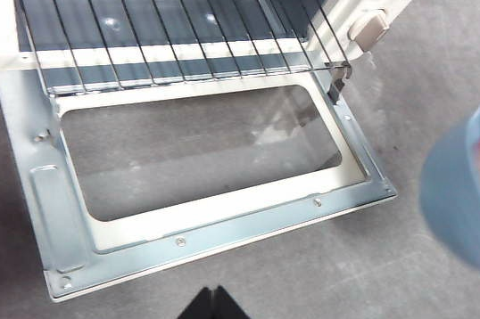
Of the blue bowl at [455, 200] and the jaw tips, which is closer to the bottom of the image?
The jaw tips.

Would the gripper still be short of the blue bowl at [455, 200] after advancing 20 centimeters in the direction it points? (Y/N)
N.

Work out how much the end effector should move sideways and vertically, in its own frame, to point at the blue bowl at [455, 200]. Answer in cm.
16.4 right, then 2.7 down

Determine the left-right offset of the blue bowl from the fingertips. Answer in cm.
16.4 right

